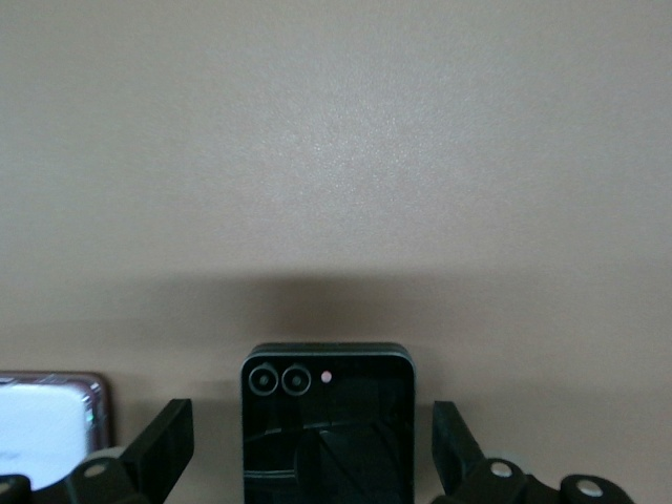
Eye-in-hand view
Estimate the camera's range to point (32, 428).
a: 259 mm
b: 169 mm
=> b
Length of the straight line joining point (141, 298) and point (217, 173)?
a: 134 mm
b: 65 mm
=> b
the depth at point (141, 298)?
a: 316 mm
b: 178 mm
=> b
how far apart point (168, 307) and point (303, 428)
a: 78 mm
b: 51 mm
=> a
